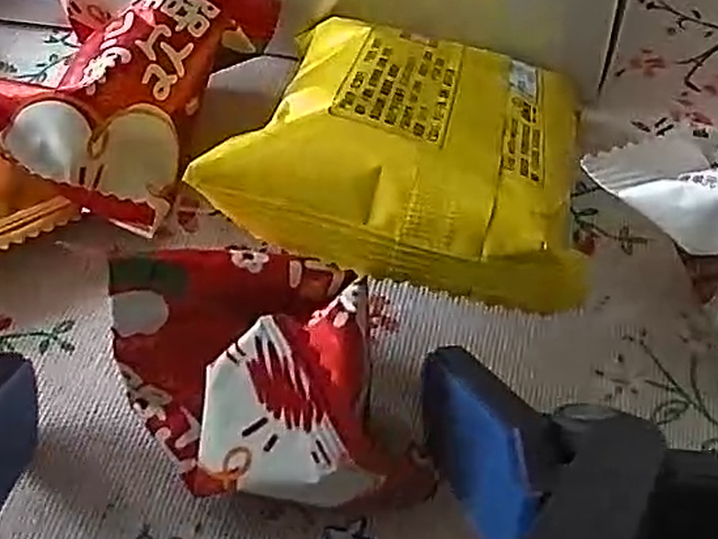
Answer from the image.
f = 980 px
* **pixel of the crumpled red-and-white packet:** (260, 380)
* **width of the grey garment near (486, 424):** No grey garment in view.
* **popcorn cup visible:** No.
